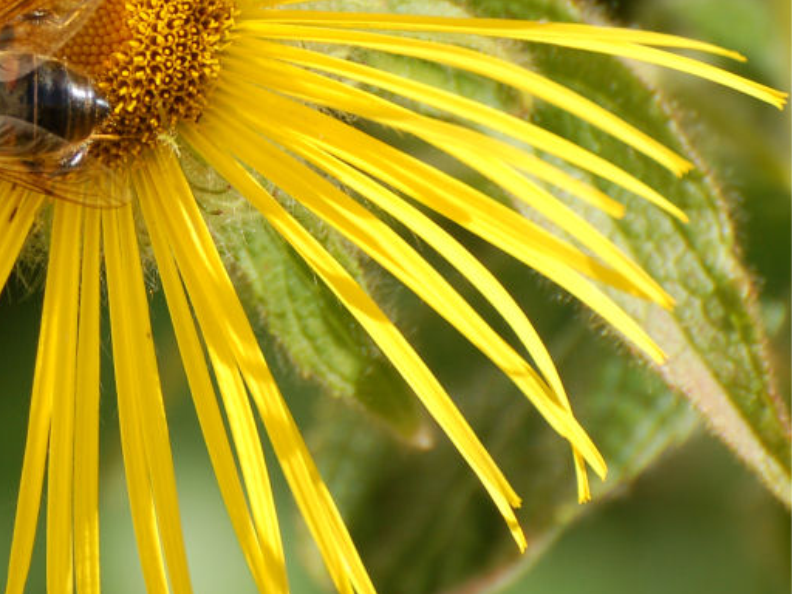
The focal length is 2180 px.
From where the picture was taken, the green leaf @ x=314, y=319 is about 12 centimetres away.
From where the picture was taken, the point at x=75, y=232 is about 13 centimetres away.
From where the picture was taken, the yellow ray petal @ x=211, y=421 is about 12 centimetres away.
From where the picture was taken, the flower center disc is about 13 centimetres away.
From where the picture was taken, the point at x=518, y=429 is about 14 centimetres away.
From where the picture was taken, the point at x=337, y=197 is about 12 centimetres away.
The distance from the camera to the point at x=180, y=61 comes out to 13 centimetres.
